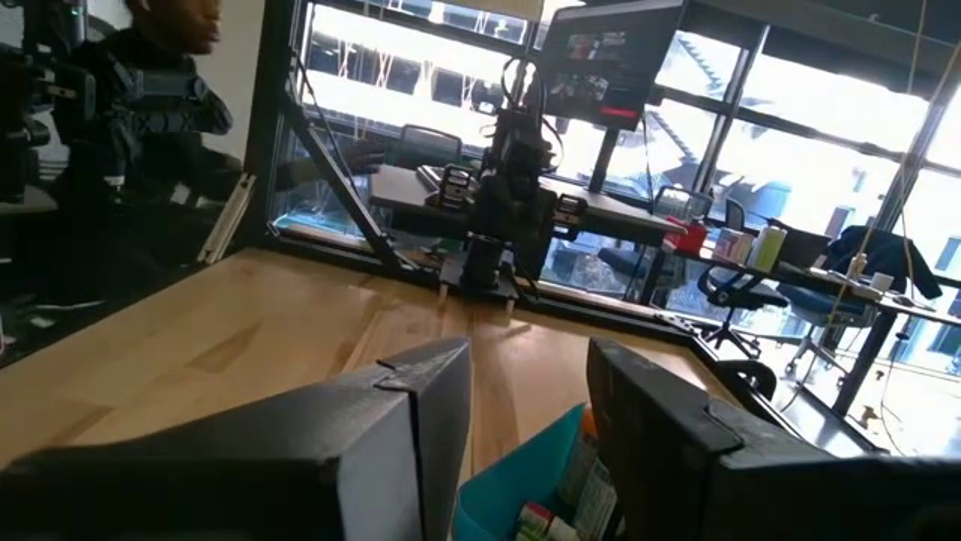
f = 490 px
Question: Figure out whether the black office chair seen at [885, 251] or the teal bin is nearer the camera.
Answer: teal bin

